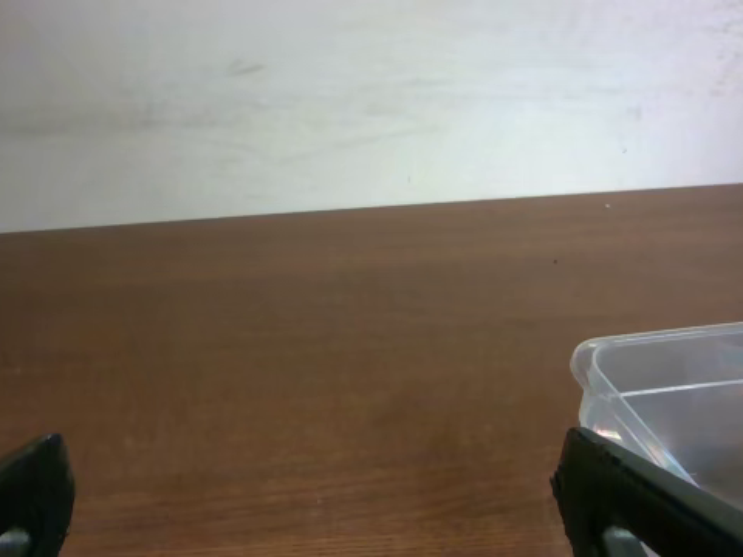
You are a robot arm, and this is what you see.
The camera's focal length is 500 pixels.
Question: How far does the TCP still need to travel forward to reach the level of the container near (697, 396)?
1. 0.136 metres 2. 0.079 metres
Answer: 1

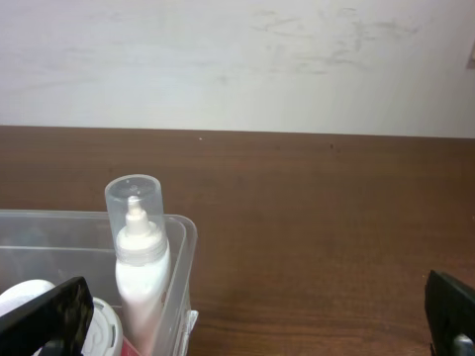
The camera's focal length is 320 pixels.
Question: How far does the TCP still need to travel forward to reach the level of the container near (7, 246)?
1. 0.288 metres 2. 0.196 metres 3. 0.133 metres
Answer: 3

